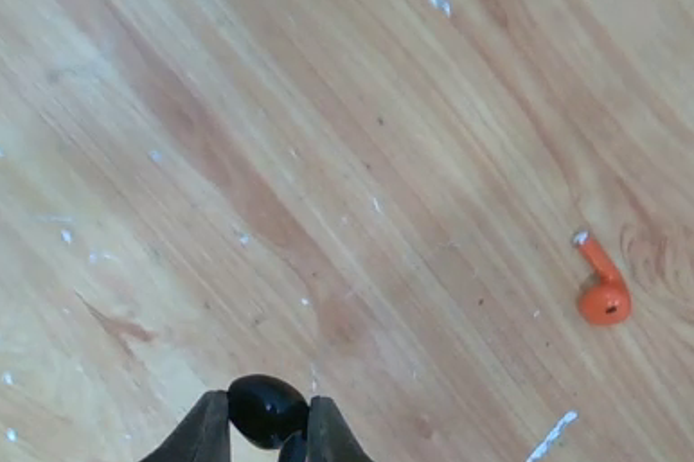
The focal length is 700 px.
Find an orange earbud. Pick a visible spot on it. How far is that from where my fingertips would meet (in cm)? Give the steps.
Where the fingertips would meet: at (270, 414), depth ≈ 14.9 cm
Orange earbud: at (606, 304), depth ≈ 23.6 cm
Forward = object depth − fingertip depth = 23.6 − 14.9 = 8.7 cm
Right of the fingertips ≈ 11.0 cm
Down from the fingertips ≈ -2.6 cm
Distance = √(forward² + right² + down²) = √(8.7² + 11.0² + (-2.6)²) = 14.3 cm
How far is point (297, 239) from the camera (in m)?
0.237
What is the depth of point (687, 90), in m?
0.231
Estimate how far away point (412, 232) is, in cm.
23.8
